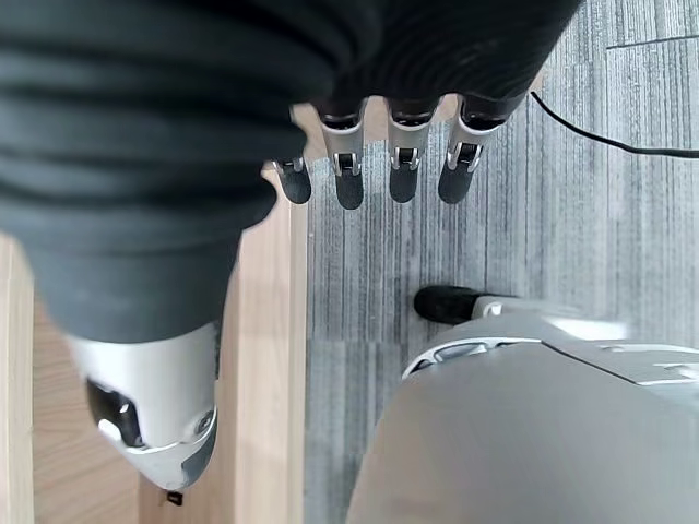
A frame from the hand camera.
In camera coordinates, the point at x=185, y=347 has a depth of 7.0cm.
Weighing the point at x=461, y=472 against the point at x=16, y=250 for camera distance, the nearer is the point at x=461, y=472.
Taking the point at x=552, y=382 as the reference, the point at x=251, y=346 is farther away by 50.8cm.
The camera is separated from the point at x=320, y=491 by 66.3cm.
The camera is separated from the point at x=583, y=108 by 55.0cm.
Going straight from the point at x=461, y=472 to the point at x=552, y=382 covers 6.7cm.
